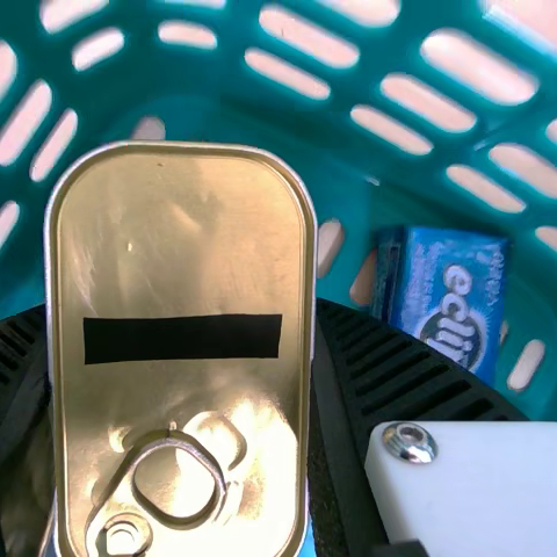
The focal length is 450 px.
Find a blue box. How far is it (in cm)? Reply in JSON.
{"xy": [441, 279], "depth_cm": 14.1}
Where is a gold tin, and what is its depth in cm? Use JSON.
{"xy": [180, 420], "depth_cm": 9.8}
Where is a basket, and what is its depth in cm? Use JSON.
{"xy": [441, 113], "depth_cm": 11.2}
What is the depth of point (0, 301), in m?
0.140
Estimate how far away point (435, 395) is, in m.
0.084
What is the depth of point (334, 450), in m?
0.074
